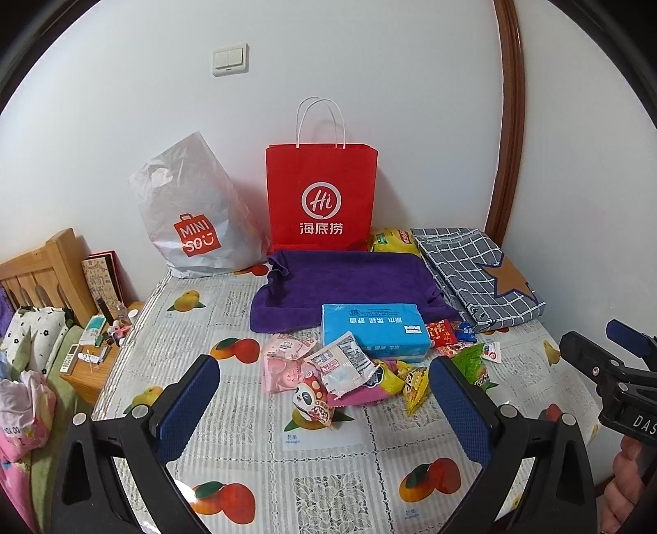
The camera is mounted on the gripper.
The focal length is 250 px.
What distance is the point at (332,317) from the camera at?
a. 19.6 cm
b. 36.9 cm
c. 69.2 cm
d. 10.4 cm
Answer:
b
Work out which of the fruit-printed plastic tabletop at (329,485) and the grey plastic shopping bag at (193,214) is closer to the camera.
a. the grey plastic shopping bag
b. the fruit-printed plastic tabletop
Answer:
b
Depth estimate for the point at (479,294), please.
a. 47.3 cm
b. 16.2 cm
c. 27.7 cm
d. 80.9 cm
Answer:
a
Depth estimate for the folded purple towel at (349,284), please.
a. 35.3 cm
b. 53.4 cm
Answer:
b
distance camera the point at (527,256)
a. 94.5 cm
b. 35.4 cm
c. 57.8 cm
Answer:
c
